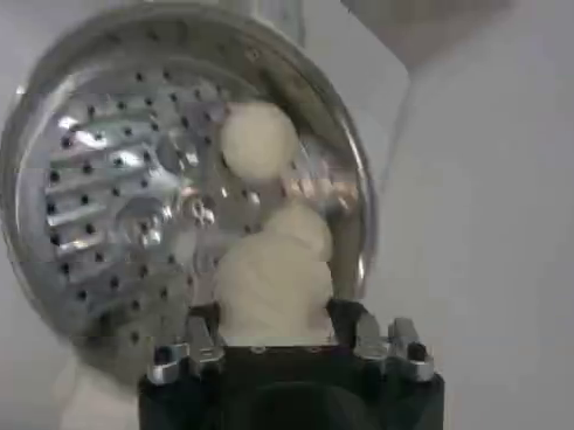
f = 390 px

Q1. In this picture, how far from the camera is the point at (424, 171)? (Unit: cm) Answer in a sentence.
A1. Relative to the camera, the point at (424, 171) sits at a depth of 64.1 cm.

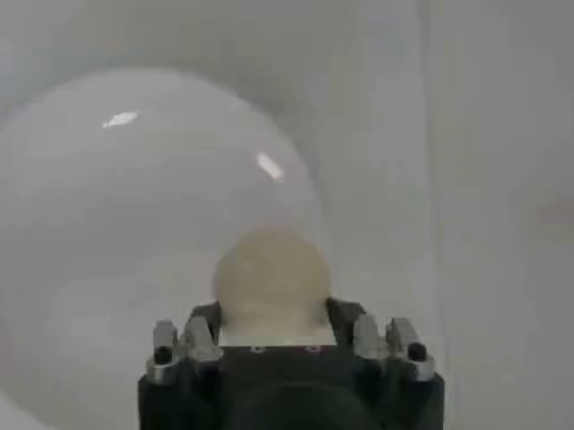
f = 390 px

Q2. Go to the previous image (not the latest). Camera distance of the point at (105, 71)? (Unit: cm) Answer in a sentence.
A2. The point at (105, 71) appears at a camera distance of 31.1 cm.

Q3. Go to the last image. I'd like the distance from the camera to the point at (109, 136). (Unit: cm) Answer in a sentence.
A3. Relative to the camera, the point at (109, 136) sits at a depth of 33.0 cm.

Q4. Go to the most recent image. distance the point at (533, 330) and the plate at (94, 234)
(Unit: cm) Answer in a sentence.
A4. The real-world distance between the point at (533, 330) and the plate at (94, 234) is approximately 41.3 cm.

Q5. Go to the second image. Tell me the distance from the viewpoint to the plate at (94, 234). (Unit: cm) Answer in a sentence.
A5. The distance between the camera and the plate at (94, 234) comes out to 32.6 cm.

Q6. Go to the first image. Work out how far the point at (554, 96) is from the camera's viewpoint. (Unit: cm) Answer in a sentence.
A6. The point at (554, 96) sits 54.2 cm from the camera.

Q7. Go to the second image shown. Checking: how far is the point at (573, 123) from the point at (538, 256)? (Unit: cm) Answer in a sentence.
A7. From the point at (573, 123) to the point at (538, 256) it is 12.1 cm.

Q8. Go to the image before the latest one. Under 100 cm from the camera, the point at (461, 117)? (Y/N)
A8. Y

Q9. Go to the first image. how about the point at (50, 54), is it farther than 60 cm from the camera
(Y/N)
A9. N

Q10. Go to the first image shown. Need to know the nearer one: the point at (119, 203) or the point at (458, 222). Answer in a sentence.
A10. Of the point at (119, 203) and the point at (458, 222), the shallower in depth is the point at (119, 203).

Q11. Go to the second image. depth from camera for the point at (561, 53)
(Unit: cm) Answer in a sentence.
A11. From the lens, the point at (561, 53) is about 35.9 cm away.

